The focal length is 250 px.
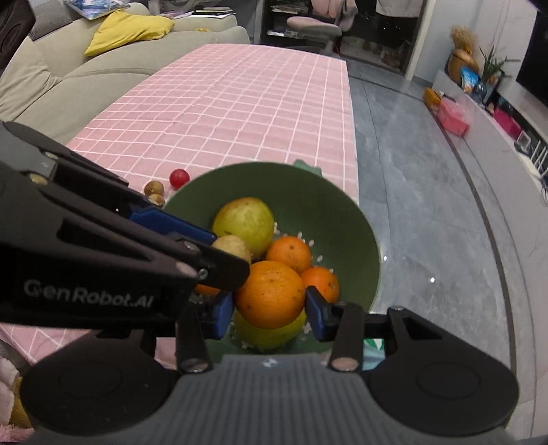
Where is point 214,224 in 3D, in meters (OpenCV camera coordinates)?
(-0.058, -0.006, 0.258)

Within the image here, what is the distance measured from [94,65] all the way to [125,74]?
33.4 centimetres

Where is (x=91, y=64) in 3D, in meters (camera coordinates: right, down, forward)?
(-0.838, -0.771, 0.774)

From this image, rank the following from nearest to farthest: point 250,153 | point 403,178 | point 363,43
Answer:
point 250,153 → point 403,178 → point 363,43

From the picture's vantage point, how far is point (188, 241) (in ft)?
0.322

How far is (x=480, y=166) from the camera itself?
1292 millimetres

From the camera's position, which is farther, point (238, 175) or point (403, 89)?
point (403, 89)

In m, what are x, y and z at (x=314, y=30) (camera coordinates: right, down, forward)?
(0.366, -1.685, 1.653)

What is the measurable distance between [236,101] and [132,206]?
48.5 centimetres

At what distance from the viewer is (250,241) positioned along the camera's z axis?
0.244 meters

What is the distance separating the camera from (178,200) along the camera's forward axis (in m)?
0.231

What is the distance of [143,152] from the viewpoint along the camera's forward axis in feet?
1.277

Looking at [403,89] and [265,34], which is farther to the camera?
[265,34]

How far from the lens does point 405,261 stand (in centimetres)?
80.9

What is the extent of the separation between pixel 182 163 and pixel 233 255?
0.303 meters

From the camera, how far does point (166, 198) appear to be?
330 millimetres

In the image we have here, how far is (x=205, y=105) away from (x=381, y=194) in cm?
79.5

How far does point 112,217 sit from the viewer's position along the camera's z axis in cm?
6.8

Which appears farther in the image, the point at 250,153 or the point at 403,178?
the point at 403,178

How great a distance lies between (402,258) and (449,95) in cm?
203.2

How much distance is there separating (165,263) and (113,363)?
0.113ft

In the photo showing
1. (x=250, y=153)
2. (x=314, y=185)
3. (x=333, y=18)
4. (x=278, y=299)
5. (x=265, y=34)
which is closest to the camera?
(x=278, y=299)

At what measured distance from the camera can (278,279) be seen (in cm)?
13.8
